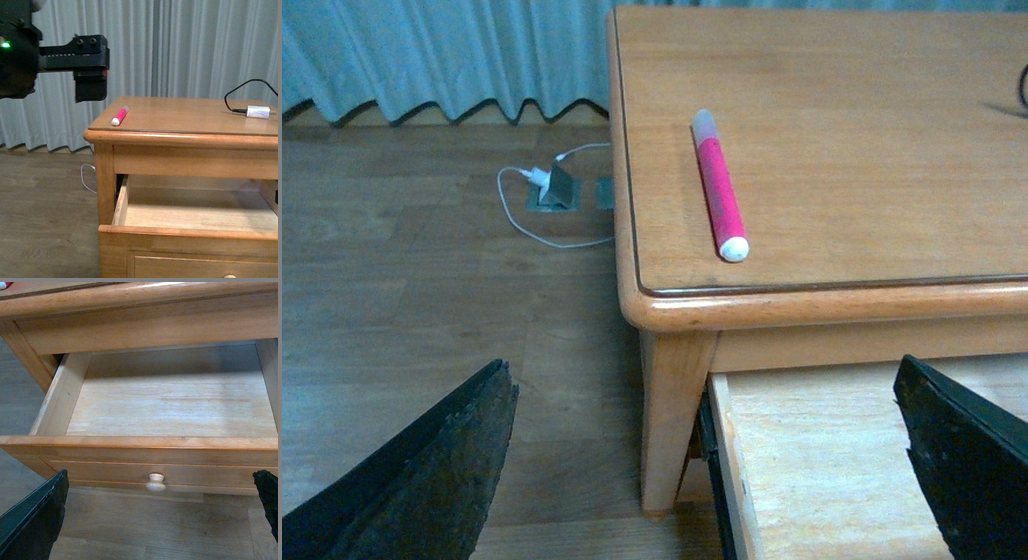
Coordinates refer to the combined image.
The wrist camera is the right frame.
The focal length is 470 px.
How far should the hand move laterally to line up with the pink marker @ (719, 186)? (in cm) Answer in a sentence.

The horizontal offset in the image from the tool tip to the pink marker @ (719, 186) is 2.8 centimeters to the right.

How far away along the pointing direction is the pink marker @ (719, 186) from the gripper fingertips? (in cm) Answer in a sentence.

Moving straight along its axis, the tool tip reaches the level of the pink marker @ (719, 186) after 18.1 centimeters.

